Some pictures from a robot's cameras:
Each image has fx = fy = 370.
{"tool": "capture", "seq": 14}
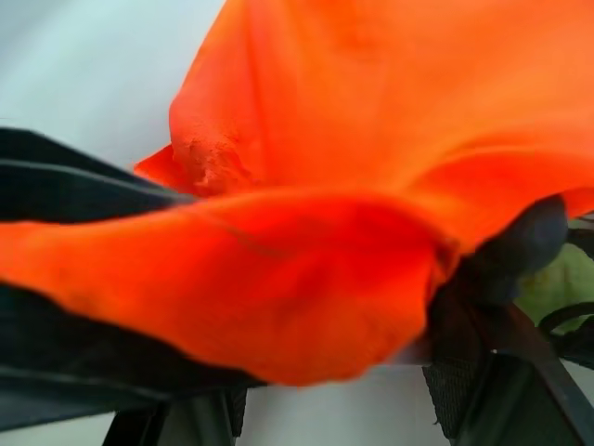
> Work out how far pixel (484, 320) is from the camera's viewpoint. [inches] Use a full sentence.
From the look of it, pixel (484, 320) is 2.4 inches from the camera.
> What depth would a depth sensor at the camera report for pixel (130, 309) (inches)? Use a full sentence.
From the look of it, pixel (130, 309) is 2.3 inches from the camera.
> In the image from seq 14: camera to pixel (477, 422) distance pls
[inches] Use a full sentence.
Pixel (477, 422) has a depth from the camera of 2.5 inches.
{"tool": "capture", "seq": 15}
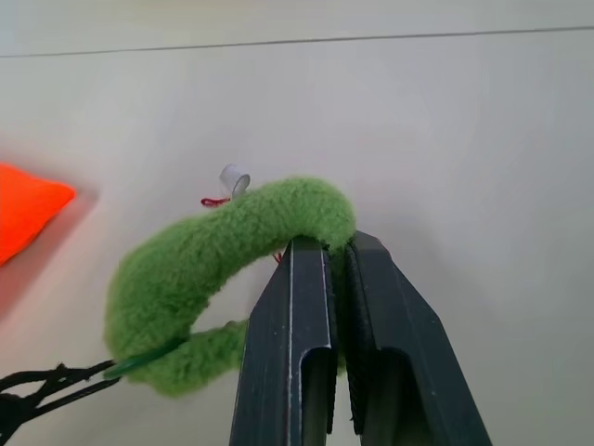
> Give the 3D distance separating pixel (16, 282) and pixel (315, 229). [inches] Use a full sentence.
The Euclidean distance from pixel (16, 282) to pixel (315, 229) measures 6.9 inches.
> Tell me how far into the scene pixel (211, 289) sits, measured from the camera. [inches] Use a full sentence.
Relative to the camera, pixel (211, 289) sits at a depth of 3.5 inches.
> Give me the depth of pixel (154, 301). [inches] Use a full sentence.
Looking through the camera, pixel (154, 301) is about 3.4 inches away.
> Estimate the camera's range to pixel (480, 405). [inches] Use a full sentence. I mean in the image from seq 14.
The camera is separated from pixel (480, 405) by 2.4 inches.
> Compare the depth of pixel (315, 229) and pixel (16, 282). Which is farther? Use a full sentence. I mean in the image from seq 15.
Between pixel (16, 282) and pixel (315, 229), the one that lies farther from the camera is pixel (16, 282).
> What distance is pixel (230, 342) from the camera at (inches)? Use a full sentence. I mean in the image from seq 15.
The image puts pixel (230, 342) at a depth of 3.6 inches.
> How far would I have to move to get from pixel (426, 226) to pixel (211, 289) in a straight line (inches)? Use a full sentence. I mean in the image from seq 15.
The distance of pixel (426, 226) from pixel (211, 289) is about 3.7 inches.
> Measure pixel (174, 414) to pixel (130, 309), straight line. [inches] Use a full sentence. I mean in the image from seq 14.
Pixel (130, 309) lies at a distance from pixel (174, 414) of about 0.8 inches.
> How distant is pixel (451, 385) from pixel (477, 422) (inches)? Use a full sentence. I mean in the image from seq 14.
The real-world distance between pixel (477, 422) and pixel (451, 385) is approximately 0.3 inches.
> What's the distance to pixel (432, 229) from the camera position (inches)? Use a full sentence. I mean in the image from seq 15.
Pixel (432, 229) sits 5.6 inches from the camera.
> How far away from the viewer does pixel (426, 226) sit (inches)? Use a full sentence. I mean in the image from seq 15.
Relative to the camera, pixel (426, 226) sits at a depth of 5.7 inches.
